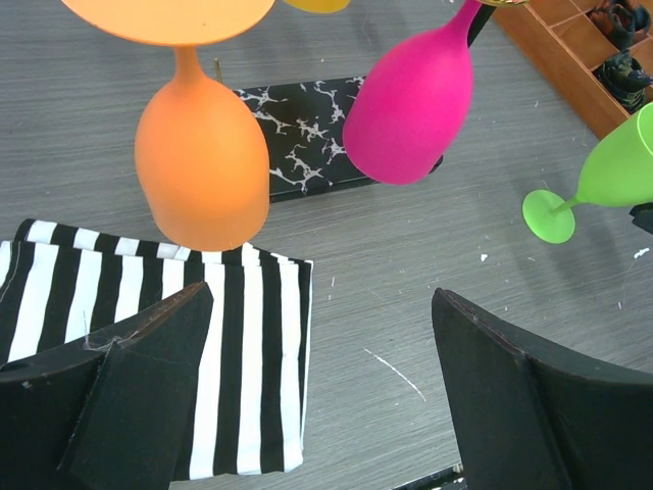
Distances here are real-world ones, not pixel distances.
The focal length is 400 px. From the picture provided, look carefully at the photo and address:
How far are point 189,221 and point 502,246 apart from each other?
14.97 inches

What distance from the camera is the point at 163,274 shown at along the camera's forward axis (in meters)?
0.372

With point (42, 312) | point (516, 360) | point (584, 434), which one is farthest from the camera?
point (42, 312)

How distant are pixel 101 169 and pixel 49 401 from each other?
15.91 inches

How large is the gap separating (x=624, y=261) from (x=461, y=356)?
20.50 inches

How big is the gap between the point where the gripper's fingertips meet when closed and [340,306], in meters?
0.263

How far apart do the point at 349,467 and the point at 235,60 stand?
0.465m

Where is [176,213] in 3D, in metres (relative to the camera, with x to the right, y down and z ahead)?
(-0.085, -0.018, 0.224)

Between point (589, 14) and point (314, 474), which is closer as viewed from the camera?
point (314, 474)

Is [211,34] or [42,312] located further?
[42,312]

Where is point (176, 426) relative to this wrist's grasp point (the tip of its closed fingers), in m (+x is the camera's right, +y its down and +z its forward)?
(-0.041, 0.035, -0.035)

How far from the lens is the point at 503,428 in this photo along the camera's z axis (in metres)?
0.089

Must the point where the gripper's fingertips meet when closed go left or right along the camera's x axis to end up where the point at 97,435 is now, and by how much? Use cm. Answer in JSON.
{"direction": "left", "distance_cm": 4.1}

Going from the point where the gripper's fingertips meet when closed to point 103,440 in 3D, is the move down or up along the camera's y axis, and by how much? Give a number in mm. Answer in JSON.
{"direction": "down", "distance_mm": 21}

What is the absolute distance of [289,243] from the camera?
42.0 centimetres

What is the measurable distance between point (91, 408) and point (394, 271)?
38.1cm

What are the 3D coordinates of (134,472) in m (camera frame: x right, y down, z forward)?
(-0.044, 0.051, 0.089)

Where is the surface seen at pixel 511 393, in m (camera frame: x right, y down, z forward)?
(0.040, 0.031, 0.085)

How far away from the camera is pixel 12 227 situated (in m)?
0.367

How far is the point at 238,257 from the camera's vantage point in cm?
39.2

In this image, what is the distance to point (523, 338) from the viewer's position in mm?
94

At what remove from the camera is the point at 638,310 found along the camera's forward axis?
484 millimetres

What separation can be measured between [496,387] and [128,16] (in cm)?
14.9

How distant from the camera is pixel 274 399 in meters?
0.352

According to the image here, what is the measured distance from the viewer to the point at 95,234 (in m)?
0.378

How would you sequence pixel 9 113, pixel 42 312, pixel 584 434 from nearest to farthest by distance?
pixel 584 434 → pixel 42 312 → pixel 9 113

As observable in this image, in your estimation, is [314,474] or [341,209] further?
[341,209]
